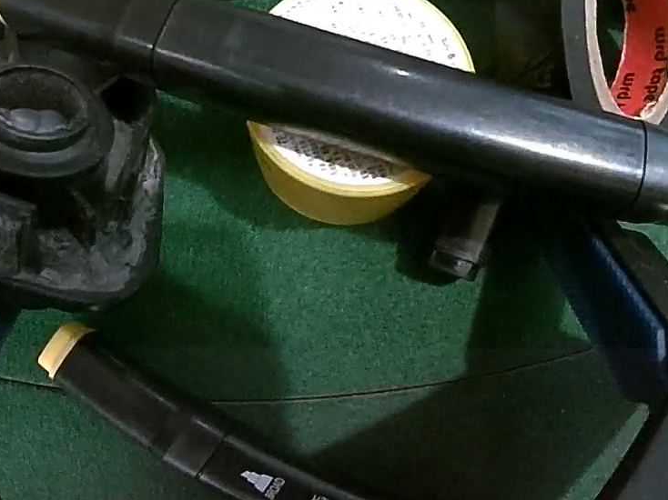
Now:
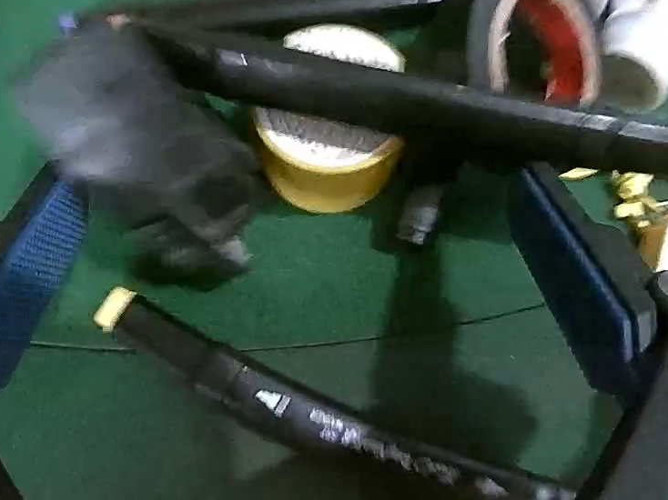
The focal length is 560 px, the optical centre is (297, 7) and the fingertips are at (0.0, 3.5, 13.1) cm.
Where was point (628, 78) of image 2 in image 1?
out of view
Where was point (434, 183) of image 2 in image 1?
[475, 203]
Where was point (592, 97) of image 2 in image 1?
out of view
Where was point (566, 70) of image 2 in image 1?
[651, 31]
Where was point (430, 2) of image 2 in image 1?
out of view
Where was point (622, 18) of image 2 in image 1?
out of view
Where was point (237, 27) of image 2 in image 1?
out of view
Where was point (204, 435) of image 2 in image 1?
out of view
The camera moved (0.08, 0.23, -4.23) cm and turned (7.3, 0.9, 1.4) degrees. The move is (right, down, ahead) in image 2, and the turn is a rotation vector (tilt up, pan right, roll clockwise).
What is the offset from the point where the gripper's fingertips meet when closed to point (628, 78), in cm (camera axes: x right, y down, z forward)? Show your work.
Match in image 1: out of view, so can't triangulate
Depth: about 15.7 cm
Right of the camera: about 10.7 cm
Down from the camera: about 2.3 cm
Offset = (right, down, depth) - fingertips = (10.7, 2.3, 15.7) - (0.0, 3.5, 13.1) = (10.7, -1.2, 2.6) cm
Would closing now pinch that exact spot? no
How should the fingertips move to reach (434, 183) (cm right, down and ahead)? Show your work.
Match in image 1: (475, 203)
Lens distortion: significant, but it mostly cancels in the depth
Without the rotation = (475, 203) rotated by (-7.3, -0.9, -1.4) degrees = (481, 281)
Disparity in y = 281 - 183 = 98 px
Pixels from centre = 281 - 7 = 274 px
Depth = (focal length * move down - pixels from centre * move ahead) / disparity = (560 * 0.23 - 274 * (-4.23)) / 98 = (128.8 - (-1159.02)) / 98 = 1287.82 / 98 = 13.1 cm
Right of the camera: about 3.4 cm
Down from the camera: about 4.4 cm
Offset = (right, down, depth) - fingertips = (3.4, 4.4, 13.1) - (0.0, 3.5, 13.1) = (3.4, 0.9, 0.0) cm
Would closing now pinch that exact spot? maybe
